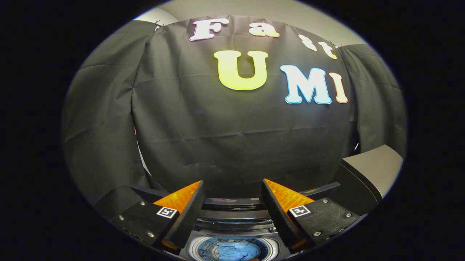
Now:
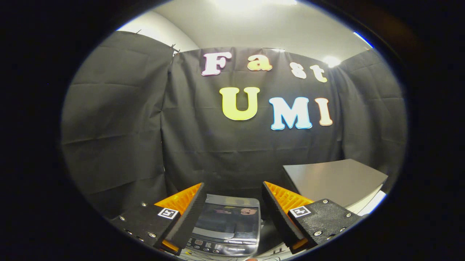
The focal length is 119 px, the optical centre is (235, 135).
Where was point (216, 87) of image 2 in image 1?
[209, 52]
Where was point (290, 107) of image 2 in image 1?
[306, 77]
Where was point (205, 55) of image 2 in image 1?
[194, 22]
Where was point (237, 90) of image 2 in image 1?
[238, 53]
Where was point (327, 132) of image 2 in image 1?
[344, 110]
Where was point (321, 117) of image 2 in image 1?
[337, 94]
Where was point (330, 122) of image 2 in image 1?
[346, 100]
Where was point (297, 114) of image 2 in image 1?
[315, 86]
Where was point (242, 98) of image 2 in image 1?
[246, 63]
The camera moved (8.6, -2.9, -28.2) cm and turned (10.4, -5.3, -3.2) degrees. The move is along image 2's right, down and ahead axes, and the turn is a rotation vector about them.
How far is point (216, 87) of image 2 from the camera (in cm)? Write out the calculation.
In image 1: (209, 52)
Lens distortion: too large to triangulate
Depth by eye ≈ 93.5 cm
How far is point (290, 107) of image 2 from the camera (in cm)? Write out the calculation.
In image 1: (306, 77)
Lens distortion: too large to triangulate
Depth by eye ≈ 90.3 cm
